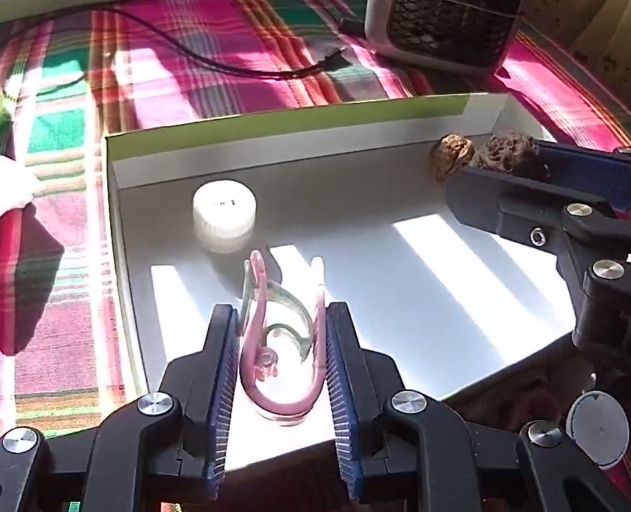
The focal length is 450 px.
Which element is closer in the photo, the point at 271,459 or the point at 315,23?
the point at 271,459

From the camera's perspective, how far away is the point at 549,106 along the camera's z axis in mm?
332

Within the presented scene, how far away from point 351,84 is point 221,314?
8.78 inches

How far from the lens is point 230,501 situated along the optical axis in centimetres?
14.1

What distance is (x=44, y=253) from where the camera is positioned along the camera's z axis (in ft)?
0.591

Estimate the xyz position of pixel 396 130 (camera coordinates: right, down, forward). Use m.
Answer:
(0.046, -0.070, 0.244)

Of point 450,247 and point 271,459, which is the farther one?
point 450,247

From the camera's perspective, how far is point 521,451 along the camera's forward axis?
0.232 ft

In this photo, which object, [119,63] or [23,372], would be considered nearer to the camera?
[23,372]

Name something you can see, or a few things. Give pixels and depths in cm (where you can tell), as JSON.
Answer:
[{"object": "small white round ribbed cap", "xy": [225, 211], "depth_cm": 18.6}, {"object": "white round disc", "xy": [600, 429], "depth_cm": 14.2}, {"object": "U-shaped clip", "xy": [283, 348], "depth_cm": 11.8}, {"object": "lighter tan walnut", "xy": [458, 157]}]

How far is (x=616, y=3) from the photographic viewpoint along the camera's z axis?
0.614 meters

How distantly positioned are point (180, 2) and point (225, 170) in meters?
0.222

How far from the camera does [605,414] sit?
146mm

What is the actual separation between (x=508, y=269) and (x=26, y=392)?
8.99 inches

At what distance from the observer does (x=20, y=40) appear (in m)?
0.274

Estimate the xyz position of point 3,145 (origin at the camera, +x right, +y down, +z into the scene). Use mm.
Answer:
(-180, -60, 209)

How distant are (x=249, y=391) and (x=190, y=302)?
79mm

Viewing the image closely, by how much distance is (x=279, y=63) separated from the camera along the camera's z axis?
294 millimetres
